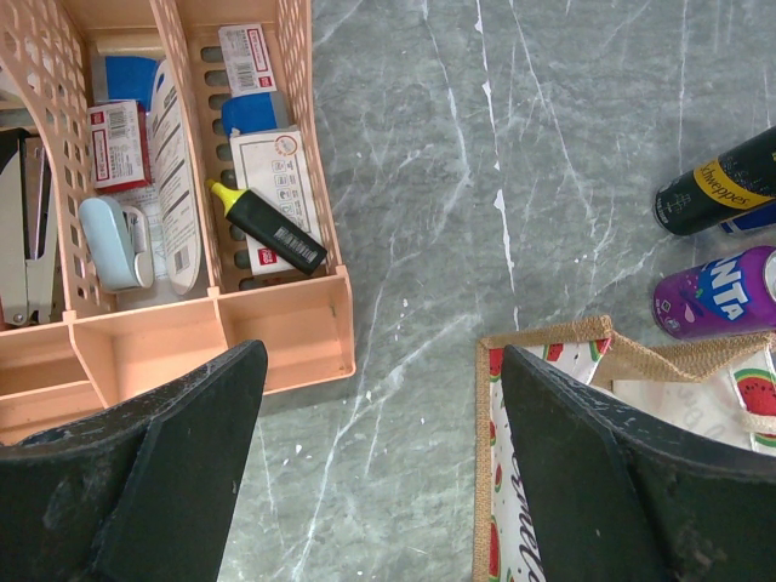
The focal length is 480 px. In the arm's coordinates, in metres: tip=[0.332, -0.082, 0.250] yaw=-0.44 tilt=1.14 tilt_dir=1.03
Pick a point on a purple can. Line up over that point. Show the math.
Purple can: at (718, 297)
Where the gripper would land: (325, 393)
Offset right in the picture ≈ 0.306 m
Offset up in the picture ≈ 0.076 m
Picture right, in the arm's axes = (cos(yaw), sin(yaw)) = (cos(-0.44), sin(-0.44)) = (0.905, -0.426)
Picture up, in the arm's axes = (-sin(yaw), cos(yaw)) = (0.426, 0.905)
Move = offset right · picture right + offset up · picture up = 0.306 · (0.905, -0.426) + 0.076 · (0.426, 0.905) = (0.309, -0.062) m
Target = tip + move = (0.332, -0.082) + (0.309, -0.062) = (0.641, -0.144) m
Length of the move = √(0.309² + (-0.062)²) = 0.315 m
Already lined up (within 0.02 m)? 0.315 ≥ 0.02, so no
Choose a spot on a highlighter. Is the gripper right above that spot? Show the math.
Highlighter: at (246, 209)
Where the gripper would land: (325, 393)
Offset right in the picture ≈ -0.065 m
Offset up in the picture ≈ 0.124 m
Picture right, in the arm's axes = (cos(yaw), sin(yaw)) = (cos(-0.44), sin(-0.44)) = (0.905, -0.426)
Picture up, in the arm's axes = (-sin(yaw), cos(yaw)) = (0.426, 0.905)
Move = offset right · picture right + offset up · picture up = -0.065 · (0.905, -0.426) + 0.124 · (0.426, 0.905) = (-0.006, 0.140) m
Target = tip + move = (0.332, -0.082) + (-0.006, 0.140) = (0.326, 0.058) m
Length of the move = √((-0.006)² + 0.140²) = 0.140 m
Lined up (within 0.02 m)? 0.140 ≥ 0.02, so no
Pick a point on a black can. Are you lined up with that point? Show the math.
Black can: at (734, 184)
Where the gripper would land: (325, 393)
Offset right in the picture ≈ 0.322 m
Offset up in the picture ≈ 0.169 m
Picture right, in the arm's axes = (cos(yaw), sin(yaw)) = (cos(-0.44), sin(-0.44)) = (0.905, -0.426)
Picture up, in the arm's axes = (-sin(yaw), cos(yaw)) = (0.426, 0.905)
Move = offset right · picture right + offset up · picture up = 0.322 · (0.905, -0.426) + 0.169 · (0.426, 0.905) = (0.363, 0.016) m
Target = tip + move = (0.332, -0.082) + (0.363, 0.016) = (0.695, -0.066) m
Length of the move = √(0.363² + 0.016²) = 0.363 m
Lined up (within 0.02 m)? 0.363 ≥ 0.02, so no
